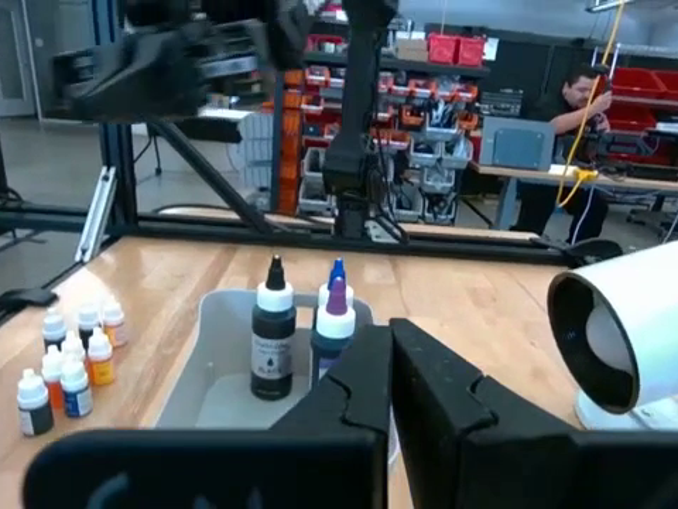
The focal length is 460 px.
Say the depth of the spot at pixel (512, 135). I need it in cm. Around 215 centimeters.
Depth reading at the spot at pixel (593, 212), in cm? Around 255 centimeters.
What's the z-distance of the spot at pixel (647, 417) from the camera, in cm? Around 37 centimeters.
Okay, the spot at pixel (189, 337) versus the spot at pixel (393, 50): which one's closer to the camera? The spot at pixel (189, 337).
For this image, determine the depth of the spot at pixel (293, 116). I need it in cm. Around 245 centimeters.
What distance separates the spot at pixel (536, 161) from the camera, in cm? Around 218 centimeters.
